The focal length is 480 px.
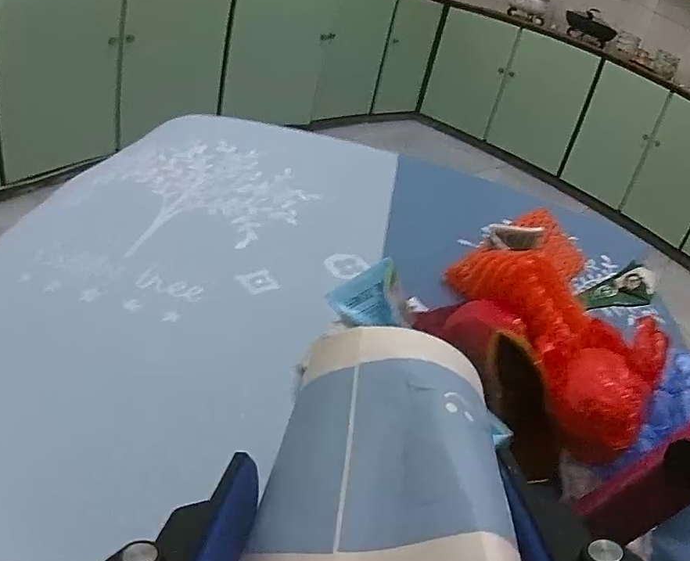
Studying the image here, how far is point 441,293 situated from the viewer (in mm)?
332

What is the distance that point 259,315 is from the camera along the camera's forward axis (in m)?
0.278

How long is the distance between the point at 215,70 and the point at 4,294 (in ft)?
5.271

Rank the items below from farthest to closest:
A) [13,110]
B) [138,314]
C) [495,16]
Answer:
[495,16] > [13,110] > [138,314]

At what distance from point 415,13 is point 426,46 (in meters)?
0.244

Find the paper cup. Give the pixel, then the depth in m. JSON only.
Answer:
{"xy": [387, 491], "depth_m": 0.075}

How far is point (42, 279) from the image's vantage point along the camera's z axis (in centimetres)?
26.5

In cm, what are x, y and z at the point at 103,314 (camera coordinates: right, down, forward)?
(-14.0, 1.7, 25.3)

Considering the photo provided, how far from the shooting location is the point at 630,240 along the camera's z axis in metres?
0.520

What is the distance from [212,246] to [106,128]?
1412 mm

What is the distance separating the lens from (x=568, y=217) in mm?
521

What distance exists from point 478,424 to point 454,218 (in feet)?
1.204

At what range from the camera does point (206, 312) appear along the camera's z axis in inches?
10.67

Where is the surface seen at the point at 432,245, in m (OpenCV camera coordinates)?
(0.071, -0.029, 0.387)

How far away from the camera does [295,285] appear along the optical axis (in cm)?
30.8

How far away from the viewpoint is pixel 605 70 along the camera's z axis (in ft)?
6.129

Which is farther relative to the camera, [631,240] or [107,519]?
[631,240]

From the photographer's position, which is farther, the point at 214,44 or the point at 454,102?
the point at 454,102
